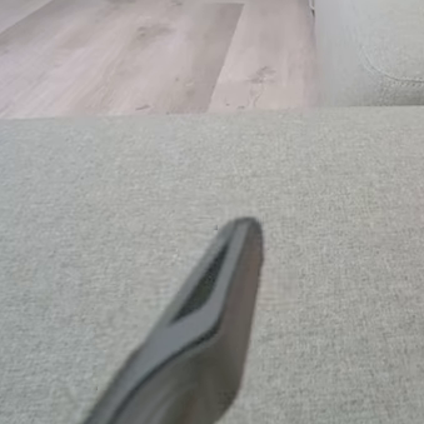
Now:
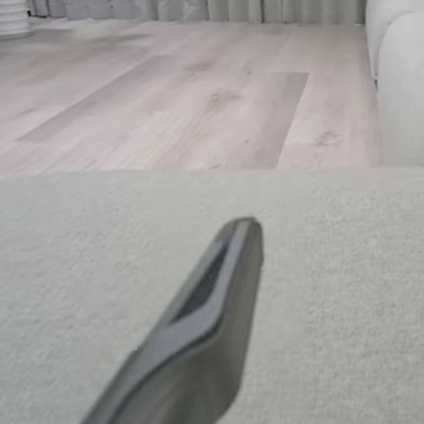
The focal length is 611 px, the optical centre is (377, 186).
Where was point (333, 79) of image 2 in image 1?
[269, 10]
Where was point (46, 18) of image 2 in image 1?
out of view
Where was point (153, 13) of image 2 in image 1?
out of view
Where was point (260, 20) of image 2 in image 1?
out of view
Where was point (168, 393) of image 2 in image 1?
on the gripper
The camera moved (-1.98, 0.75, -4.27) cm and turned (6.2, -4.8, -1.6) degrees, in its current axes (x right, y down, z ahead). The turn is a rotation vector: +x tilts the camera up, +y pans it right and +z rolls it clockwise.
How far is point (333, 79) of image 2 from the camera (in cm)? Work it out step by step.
Match in image 1: (269, 10)
Lens distortion: small
Corrected for the turn = (269, 10) rotated by (-6.2, 4.8, 1.6) degrees = (327, 79)
Shift in x = 327 − 333 = -6 px, too small to triangulate
Estimated depth ≈ 237.9 cm
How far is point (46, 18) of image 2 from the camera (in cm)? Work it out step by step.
Match in image 1: out of view, so can't triangulate
Estimated depth ≈ 362.0 cm
